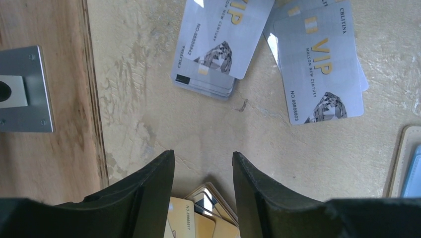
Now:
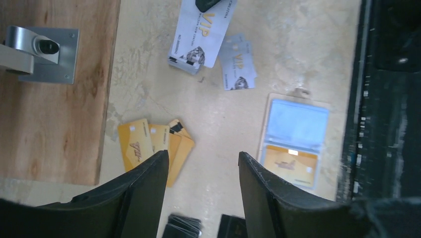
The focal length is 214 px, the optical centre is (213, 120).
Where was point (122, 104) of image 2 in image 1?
[123, 154]
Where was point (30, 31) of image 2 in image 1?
out of view
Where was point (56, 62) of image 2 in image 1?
[25, 103]
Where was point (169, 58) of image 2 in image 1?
[175, 75]
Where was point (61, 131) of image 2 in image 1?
[59, 195]
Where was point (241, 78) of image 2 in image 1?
[328, 95]
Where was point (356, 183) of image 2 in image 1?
out of view
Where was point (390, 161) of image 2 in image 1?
out of view
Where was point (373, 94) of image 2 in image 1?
out of view
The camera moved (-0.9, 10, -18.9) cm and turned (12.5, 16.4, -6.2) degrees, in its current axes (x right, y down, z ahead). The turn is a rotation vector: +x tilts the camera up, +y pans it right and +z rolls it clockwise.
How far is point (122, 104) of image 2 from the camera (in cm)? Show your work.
Same point in image 1: (123, 154)
Lens distortion: small
Corrected for the turn = (123, 154) rotated by (-12.5, -16.4, 6.2) degrees = (22, 200)
Shift in x = 22 - 122 = -100 px
Pixels from centre = 22 - 213 = -191 px
Depth = (focal length * move right - pixels from centre * move ahead) / shift = (214 * (-0.9) - (-191) * (-18.9)) / (-100) = (-192.6 - 3609.9) / (-100) = -3802.5 / (-100) = 38.0 cm
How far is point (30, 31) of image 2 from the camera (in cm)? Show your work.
Same point in image 1: out of view, so can't triangulate
Depth ~ 31.9 cm
